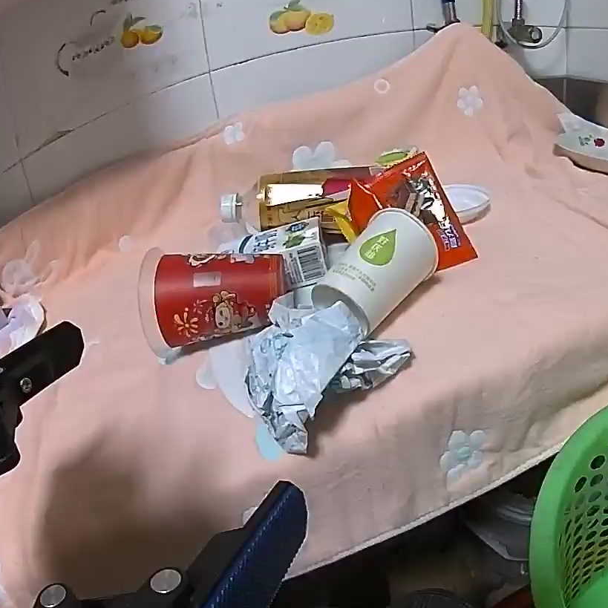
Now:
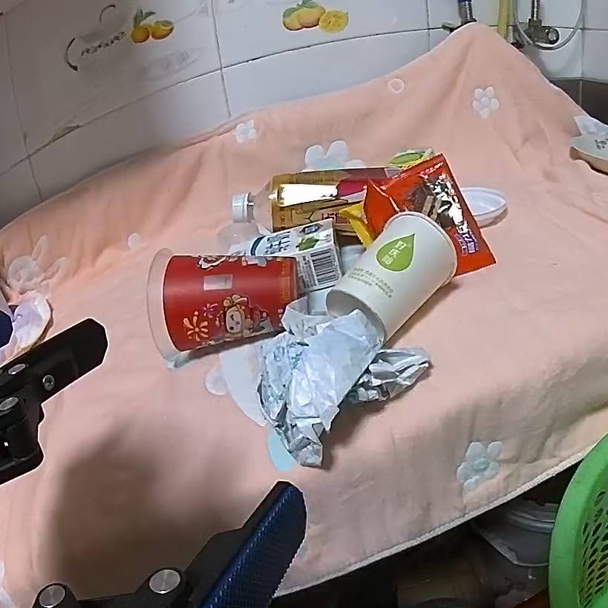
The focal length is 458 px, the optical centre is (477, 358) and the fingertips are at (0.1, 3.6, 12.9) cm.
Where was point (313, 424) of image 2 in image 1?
[298, 411]
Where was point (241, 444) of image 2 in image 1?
[230, 435]
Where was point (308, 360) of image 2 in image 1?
[293, 350]
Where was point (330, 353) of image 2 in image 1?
[314, 343]
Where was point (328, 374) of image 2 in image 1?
[312, 363]
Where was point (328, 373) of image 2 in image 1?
[312, 362]
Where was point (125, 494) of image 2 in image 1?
[115, 489]
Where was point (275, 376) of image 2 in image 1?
[262, 366]
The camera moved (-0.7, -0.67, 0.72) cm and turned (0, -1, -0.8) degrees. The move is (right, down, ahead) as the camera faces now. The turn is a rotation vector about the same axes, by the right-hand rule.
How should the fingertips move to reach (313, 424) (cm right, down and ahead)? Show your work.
In image 1: (298, 411)
Lens distortion: small
Corrected for the turn = (298, 411) rotated by (0, 1, 0.8) degrees = (306, 408)
Shift in y = 408 − 424 = -16 px
Pixels from centre = 408 − 358 = 50 px
Depth = (focal length × move down − pixels from centre × move ahead) / shift = (458 × (-0.67) − 50 × 0.72) / (-16) = (-306.86 − 36) / (-16) = -342.86 / (-16) = 21.4 cm
Right of the camera ≈ -8.1 cm
Down from the camera ≈ 3.3 cm
Offset = (right, down, depth) − fingertips = (-8.1, 3.3, 21.4) − (0.1, 3.6, 12.9) = (-8.2, -0.3, 8.5) cm
Is that point where the fingertips would close? no
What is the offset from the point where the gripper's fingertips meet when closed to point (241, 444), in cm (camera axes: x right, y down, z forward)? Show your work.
In image 1: (230, 435)
Lens distortion: too large to triangulate
Estimated depth ≈ 25.5 cm
Right of the camera ≈ -14.7 cm
Down from the camera ≈ 5.4 cm
Offset = (right, down, depth) − fingertips = (-14.7, 5.4, 25.5) − (0.1, 3.6, 12.9) = (-14.8, 1.8, 12.6) cm
Is that point where the fingertips would close? no
